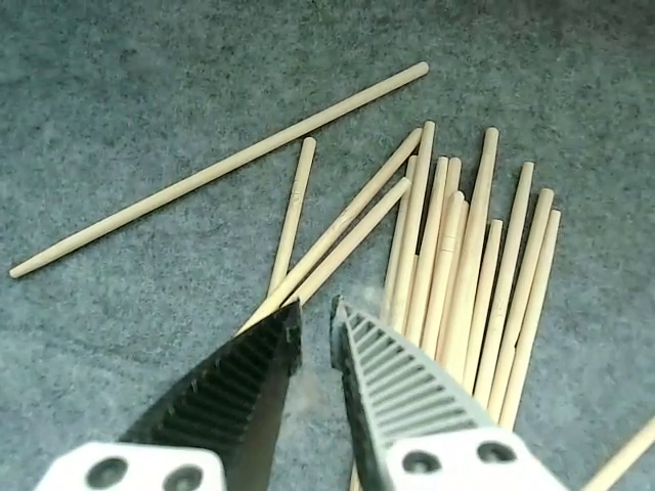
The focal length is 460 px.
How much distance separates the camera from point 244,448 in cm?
8.3

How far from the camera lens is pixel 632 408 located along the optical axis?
186 mm

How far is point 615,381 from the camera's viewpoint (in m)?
0.187

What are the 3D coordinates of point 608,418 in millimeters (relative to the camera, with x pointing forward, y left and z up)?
(184, -115, -70)

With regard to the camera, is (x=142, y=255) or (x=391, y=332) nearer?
(x=391, y=332)

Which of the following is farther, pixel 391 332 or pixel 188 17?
pixel 188 17

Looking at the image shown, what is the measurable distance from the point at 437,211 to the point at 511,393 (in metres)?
0.075

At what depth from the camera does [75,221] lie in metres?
0.180

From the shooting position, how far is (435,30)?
0.669 feet

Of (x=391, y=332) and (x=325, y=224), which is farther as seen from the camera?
(x=325, y=224)

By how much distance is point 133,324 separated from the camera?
0.177m

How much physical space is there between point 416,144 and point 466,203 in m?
0.031

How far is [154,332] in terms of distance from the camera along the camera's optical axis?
0.177m

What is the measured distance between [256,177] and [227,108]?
3.1 centimetres

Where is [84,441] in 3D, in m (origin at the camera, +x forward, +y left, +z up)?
(0.169, 0.084, -0.072)

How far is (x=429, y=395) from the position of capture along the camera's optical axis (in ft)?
0.303

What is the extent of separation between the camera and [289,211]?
7.27 inches

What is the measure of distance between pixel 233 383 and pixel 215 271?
0.289 feet

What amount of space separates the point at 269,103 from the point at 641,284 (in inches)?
6.75

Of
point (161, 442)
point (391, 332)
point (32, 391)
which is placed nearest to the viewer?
point (161, 442)

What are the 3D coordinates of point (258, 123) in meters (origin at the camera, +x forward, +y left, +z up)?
(0.192, 0.025, 0.049)

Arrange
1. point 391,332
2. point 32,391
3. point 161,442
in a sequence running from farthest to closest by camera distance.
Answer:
point 32,391, point 391,332, point 161,442

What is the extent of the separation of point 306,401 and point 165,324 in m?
0.061
